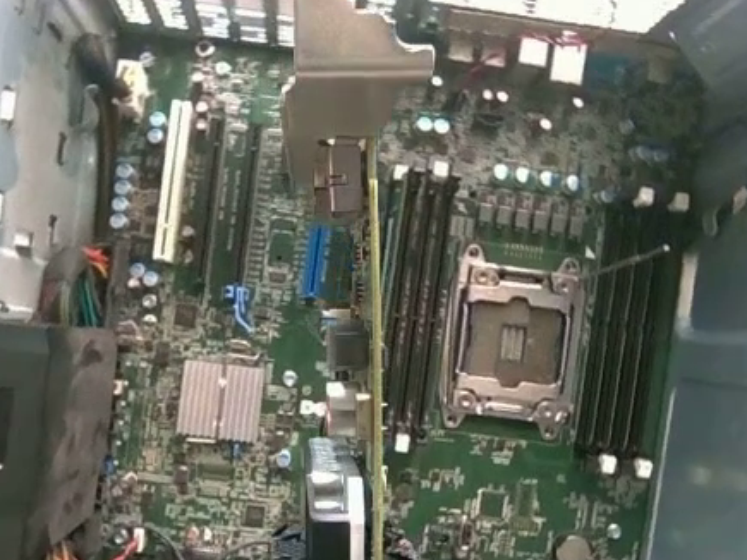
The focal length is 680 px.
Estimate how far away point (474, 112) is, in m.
0.375
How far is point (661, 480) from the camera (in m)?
0.376
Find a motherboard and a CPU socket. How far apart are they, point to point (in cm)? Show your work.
Motherboard: pixel (533, 203), depth: about 37.8 cm
CPU socket: pixel (517, 318), depth: about 37.7 cm
Difference in the image plane: about 6.5 cm
Depth difference = 37.8 - 37.7 = 0.1 cm
Total distance = sqrt(difference in the image plane^2 + depth difference^2) = sqrt(6.5^2 + 0.1^2) = 6.5 cm
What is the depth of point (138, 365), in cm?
37.4
